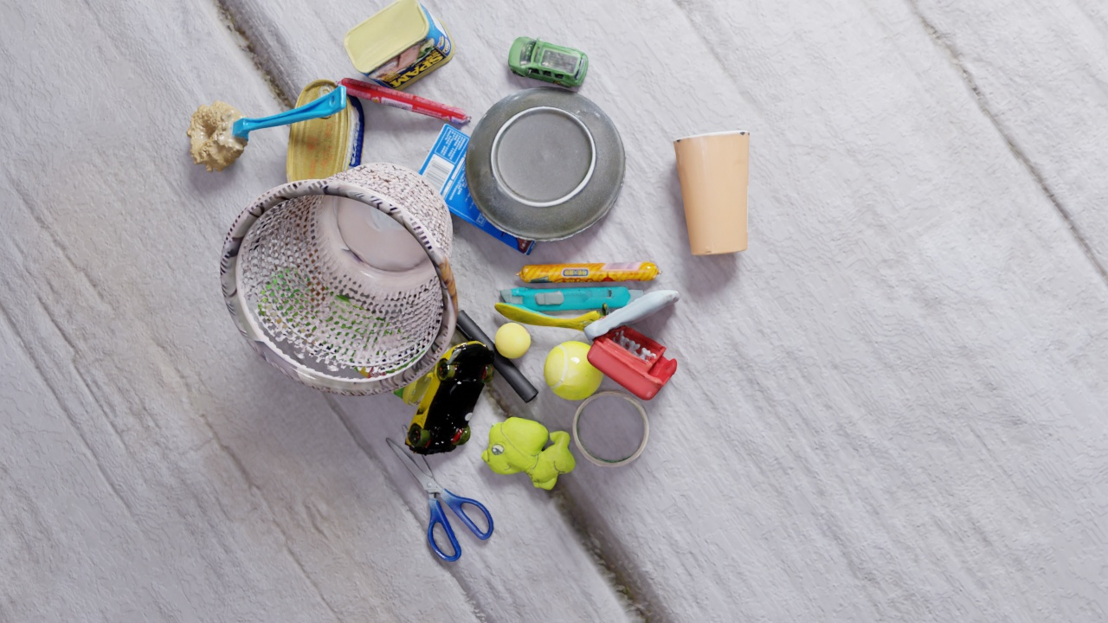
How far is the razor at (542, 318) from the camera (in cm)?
88.6
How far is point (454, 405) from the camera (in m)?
0.87
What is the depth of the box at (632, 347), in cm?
78.4
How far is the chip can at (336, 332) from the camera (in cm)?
91.8
